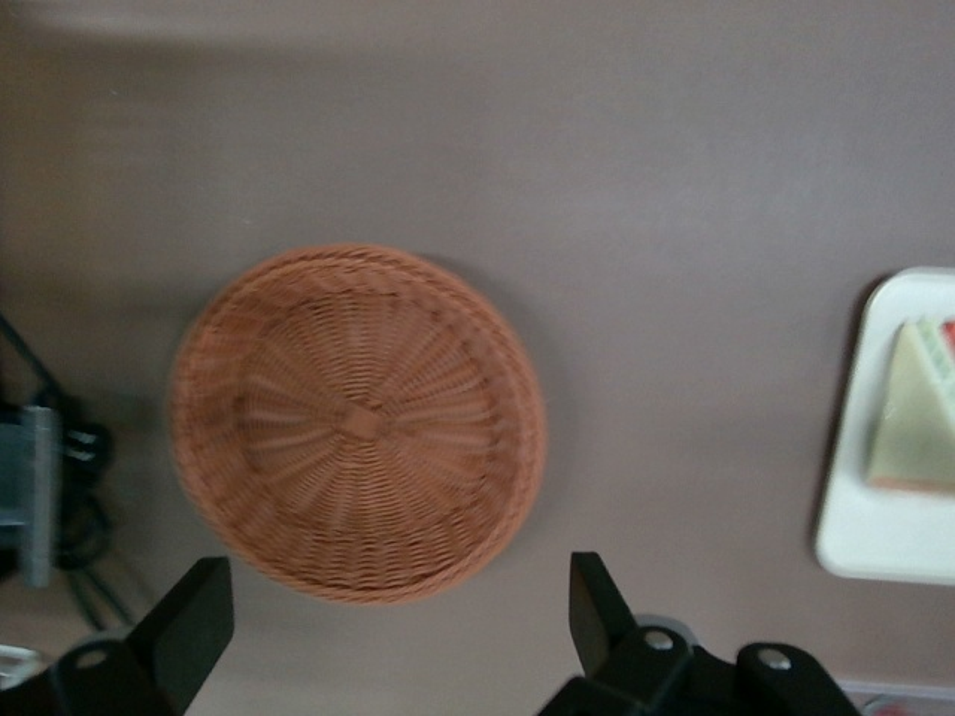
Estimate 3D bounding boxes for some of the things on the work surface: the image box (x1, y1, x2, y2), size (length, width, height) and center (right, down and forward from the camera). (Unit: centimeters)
brown wicker basket: [172, 245, 546, 603], [28.3, 28.2, 5.6], [-9.3, 5.5, 47.3] cm

